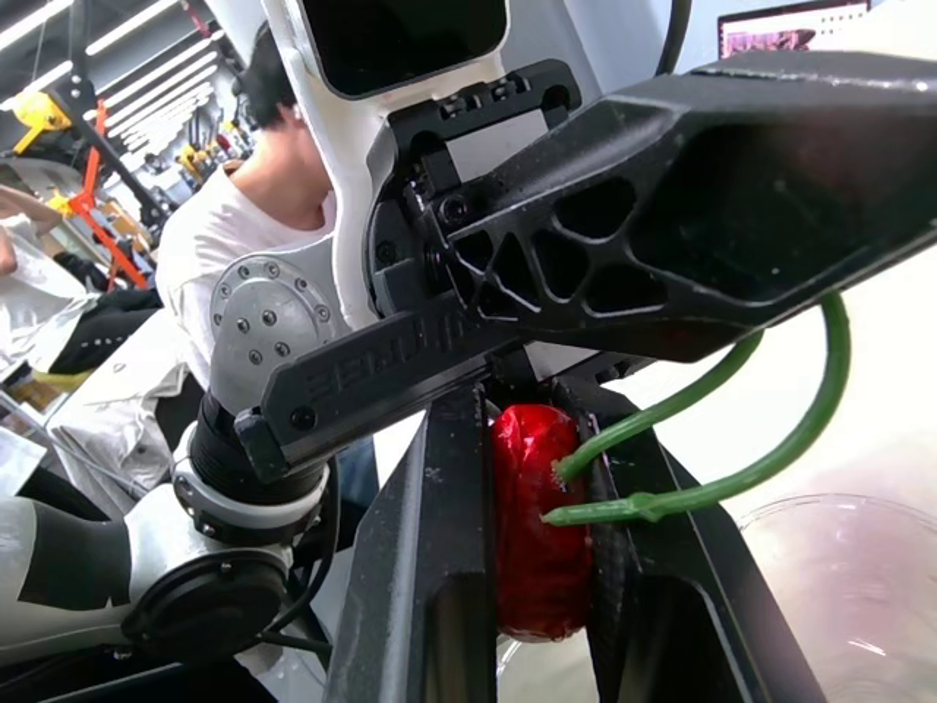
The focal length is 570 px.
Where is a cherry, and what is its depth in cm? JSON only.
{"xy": [538, 519], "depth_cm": 6.8}
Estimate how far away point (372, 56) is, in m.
0.103
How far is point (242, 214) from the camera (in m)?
0.885
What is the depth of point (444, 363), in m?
0.101
